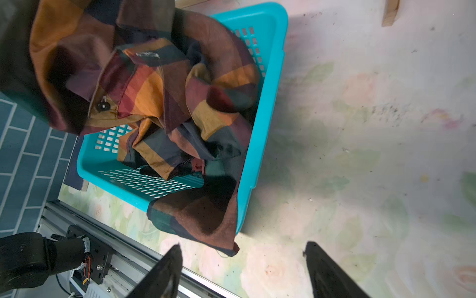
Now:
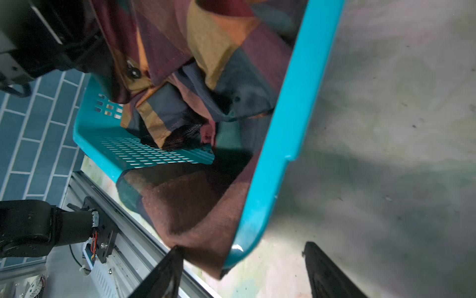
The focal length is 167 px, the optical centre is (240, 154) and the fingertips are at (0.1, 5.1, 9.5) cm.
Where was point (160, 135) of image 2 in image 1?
[164, 170]
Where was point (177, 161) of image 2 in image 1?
[180, 188]
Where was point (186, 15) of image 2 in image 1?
[197, 103]
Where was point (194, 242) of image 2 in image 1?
[218, 235]
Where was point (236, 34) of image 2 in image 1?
[227, 121]
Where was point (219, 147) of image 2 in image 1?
[208, 175]
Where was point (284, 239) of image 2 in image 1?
[256, 233]
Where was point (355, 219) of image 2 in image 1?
[295, 213]
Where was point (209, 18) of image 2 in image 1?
[213, 111]
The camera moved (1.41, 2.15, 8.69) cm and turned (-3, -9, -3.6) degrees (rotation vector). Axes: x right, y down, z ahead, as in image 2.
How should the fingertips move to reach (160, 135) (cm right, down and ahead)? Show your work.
Match in image 1: (164, 170)
Lens distortion: small
Without the rotation = (164, 170) rotated by (3, 9, 3.6) degrees = (193, 157)
Disparity in x = 193 − 160 = 33 px
Pixels from centre = 193 − 240 = -47 px
Depth = (focal length × move right − pixels from centre × move ahead) ÷ disparity = (167 × 1.41 − (-47) × 8.69) ÷ 33 = (235.47 − (-408.43)) ÷ 33 = 643.9 ÷ 33 = 19.5 cm
Right of the camera ≈ -9.3 cm
Down from the camera ≈ -2.0 cm
From the fingertips = (right, down, depth) − fingertips = (-9.3, -2.0, 19.5) − (0.1, 5.1, 9.5) = (-9.4, -7.1, 10.0) cm
Would closing now pinch that exact spot? no
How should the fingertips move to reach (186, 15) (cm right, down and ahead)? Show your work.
Match in image 1: (197, 103)
Lens distortion: small
Without the rotation = (197, 103) rotated by (3, 9, 3.6) degrees = (227, 93)
Disparity in y = 93 − 15 = 78 px
Pixels from centre = 93 − 154 = -61 px
Depth = (focal length × move down − pixels from centre × move ahead) ÷ disparity = (167 × 2.15 − (-61) × 8.69) ÷ 78 = (359.05 − (-530.09)) ÷ 78 = 889.14 ÷ 78 = 11.4 cm
Right of the camera ≈ -3.7 cm
Down from the camera ≈ -8.9 cm
From the fingertips = (right, down, depth) − fingertips = (-3.7, -8.9, 11.4) − (0.1, 5.1, 9.5) = (-3.8, -14.0, 1.9) cm
Would closing now pinch that exact spot? no
